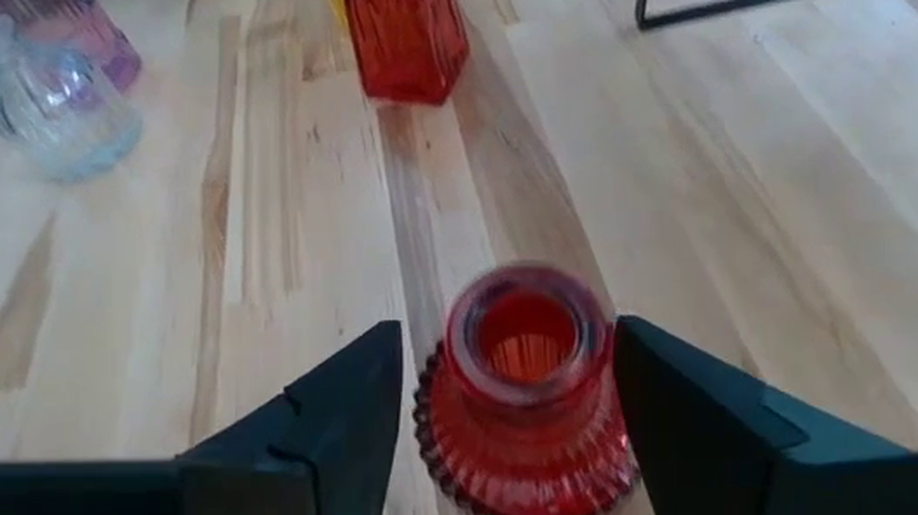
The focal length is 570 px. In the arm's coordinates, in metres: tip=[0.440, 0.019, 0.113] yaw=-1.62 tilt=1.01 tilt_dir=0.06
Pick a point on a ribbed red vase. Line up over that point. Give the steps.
Ribbed red vase: at (528, 401)
Spot straight below the gripper: (512, 341)
Offset right in the image ≈ 0.003 m
Offset up in the image ≈ -0.012 m
Image right, in the arm's axes = (cos(yaw), sin(yaw)) = (cos(-1.62), sin(-1.62)) = (-0.049, -0.999)
Image up, in the arm's axes = (-sin(yaw), cos(yaw)) = (0.999, -0.049)
Move = offset right × image right + offset up × image up = 0.003 × (-0.049, -0.999) + (-0.012) × (0.999, -0.049) = (-0.012, -0.002) m
Goal = tip + move = (0.440, 0.019) + (-0.012, -0.002) = (0.428, 0.017) m
Length of the move = √((-0.012)² + (-0.002)²) = 0.012 m
Already lined up (within 0.02 m)? 0.012 < 0.02, so yes
